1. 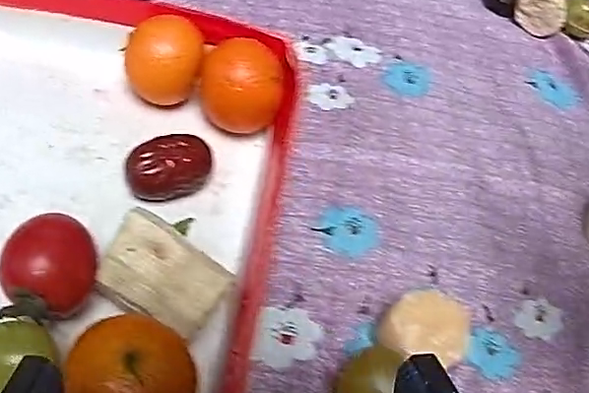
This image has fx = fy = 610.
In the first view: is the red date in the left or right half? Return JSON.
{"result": "left"}
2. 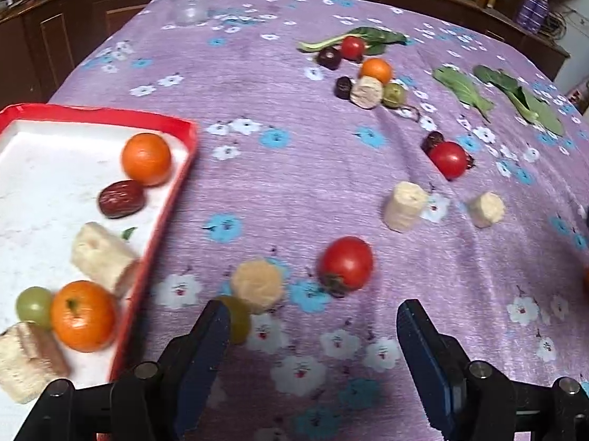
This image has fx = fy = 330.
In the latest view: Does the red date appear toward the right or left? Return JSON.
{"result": "left"}
